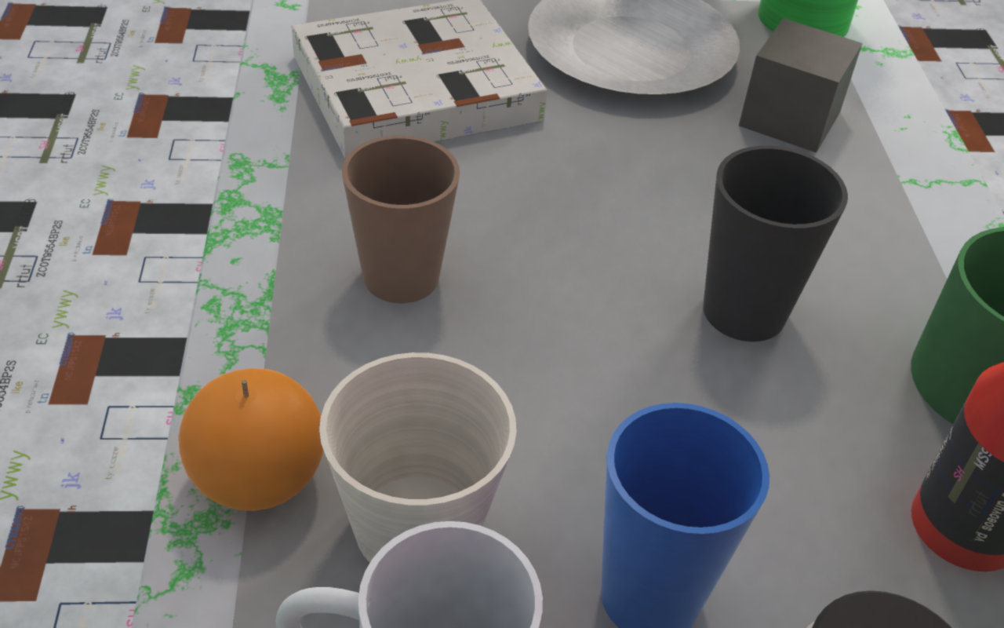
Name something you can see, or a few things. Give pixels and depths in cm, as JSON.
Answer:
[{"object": "cup", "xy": [416, 444], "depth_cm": 57.7}]

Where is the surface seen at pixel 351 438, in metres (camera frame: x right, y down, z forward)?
(-0.072, 0.060, 0.548)

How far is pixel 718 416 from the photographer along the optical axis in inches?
19.67

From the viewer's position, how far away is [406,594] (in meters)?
0.496

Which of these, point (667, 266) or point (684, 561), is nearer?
point (684, 561)

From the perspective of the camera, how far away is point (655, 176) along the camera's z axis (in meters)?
0.787

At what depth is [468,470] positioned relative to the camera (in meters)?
0.572

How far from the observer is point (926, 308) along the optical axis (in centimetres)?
70.9

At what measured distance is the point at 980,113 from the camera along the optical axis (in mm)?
2041

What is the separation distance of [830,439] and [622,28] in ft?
1.375

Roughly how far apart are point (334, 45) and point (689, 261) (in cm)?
30.6

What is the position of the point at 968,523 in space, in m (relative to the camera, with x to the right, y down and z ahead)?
(0.226, 0.101, 0.555)

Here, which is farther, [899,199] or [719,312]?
[899,199]

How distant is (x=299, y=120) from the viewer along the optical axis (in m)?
0.807

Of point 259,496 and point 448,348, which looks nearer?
point 259,496

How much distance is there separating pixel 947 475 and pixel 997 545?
0.043 m

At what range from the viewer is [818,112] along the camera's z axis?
798 mm

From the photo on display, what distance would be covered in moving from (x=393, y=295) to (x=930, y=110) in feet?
1.494
